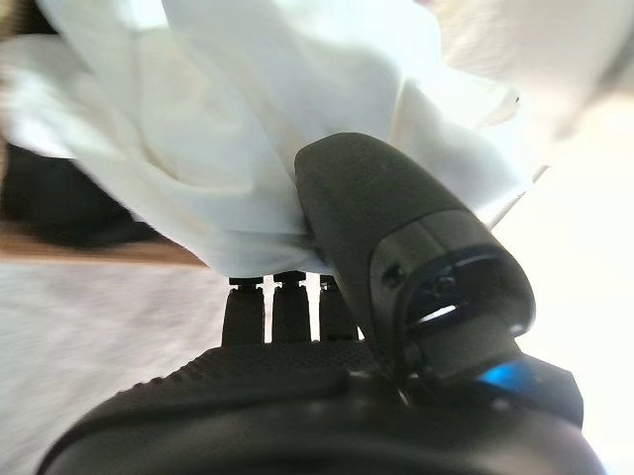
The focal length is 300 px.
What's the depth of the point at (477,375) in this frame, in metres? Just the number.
0.048
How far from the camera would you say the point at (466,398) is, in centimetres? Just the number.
4.8
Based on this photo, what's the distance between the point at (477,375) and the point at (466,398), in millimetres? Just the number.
4
